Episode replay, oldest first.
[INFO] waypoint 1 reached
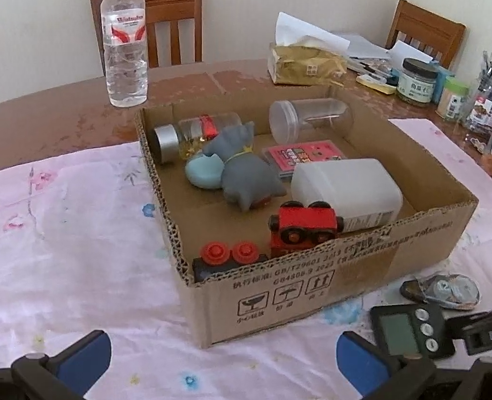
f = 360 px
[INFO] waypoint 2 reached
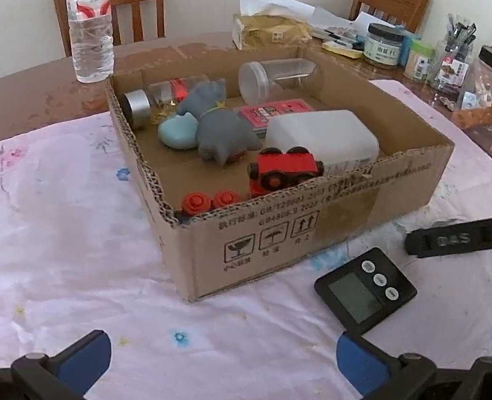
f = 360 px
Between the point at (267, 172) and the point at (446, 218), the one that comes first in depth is the point at (267, 172).
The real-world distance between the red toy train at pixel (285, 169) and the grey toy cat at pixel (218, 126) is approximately 0.077 meters.
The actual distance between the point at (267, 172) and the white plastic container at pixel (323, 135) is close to 0.076 meters.
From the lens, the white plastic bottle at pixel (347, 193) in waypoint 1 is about 0.279 meters away.
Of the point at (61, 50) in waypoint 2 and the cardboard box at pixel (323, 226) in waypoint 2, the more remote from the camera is the point at (61, 50) in waypoint 2.
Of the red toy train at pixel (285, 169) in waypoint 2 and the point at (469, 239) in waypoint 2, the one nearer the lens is the point at (469, 239) in waypoint 2.
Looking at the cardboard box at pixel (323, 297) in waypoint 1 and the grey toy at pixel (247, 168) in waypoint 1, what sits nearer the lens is the cardboard box.
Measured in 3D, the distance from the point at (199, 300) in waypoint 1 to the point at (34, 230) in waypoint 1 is 0.212 meters.
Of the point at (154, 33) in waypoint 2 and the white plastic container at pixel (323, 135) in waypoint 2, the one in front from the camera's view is the white plastic container at pixel (323, 135) in waypoint 2.
